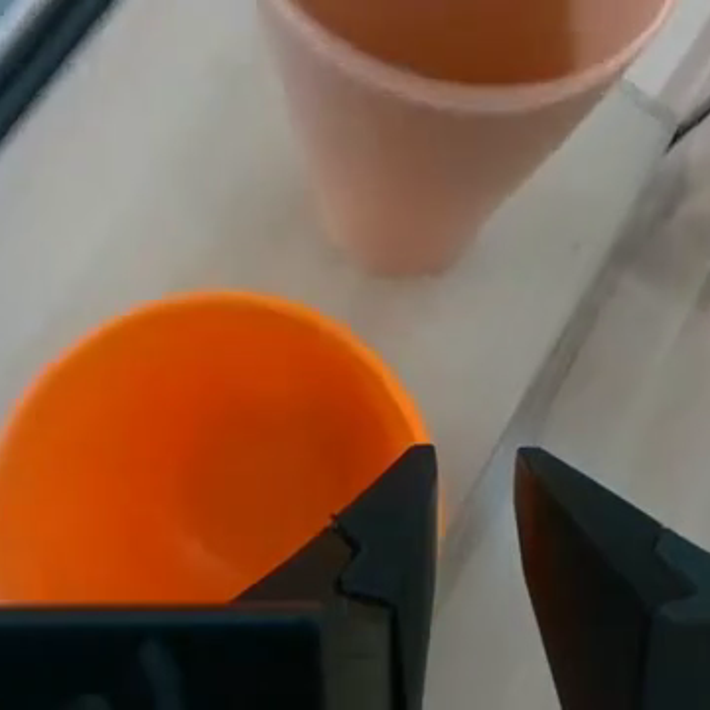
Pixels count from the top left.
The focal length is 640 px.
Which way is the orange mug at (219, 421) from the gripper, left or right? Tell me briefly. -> Left!
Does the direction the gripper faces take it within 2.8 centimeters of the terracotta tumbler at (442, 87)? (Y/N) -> N
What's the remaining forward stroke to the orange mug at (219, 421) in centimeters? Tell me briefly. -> Approx. 4.9 centimeters.
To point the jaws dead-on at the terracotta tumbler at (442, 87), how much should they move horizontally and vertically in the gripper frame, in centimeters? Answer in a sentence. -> It's 0.7 centimeters left and 6.1 centimeters up.
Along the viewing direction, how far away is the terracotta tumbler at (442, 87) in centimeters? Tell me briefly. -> Maybe 9.7 centimeters.
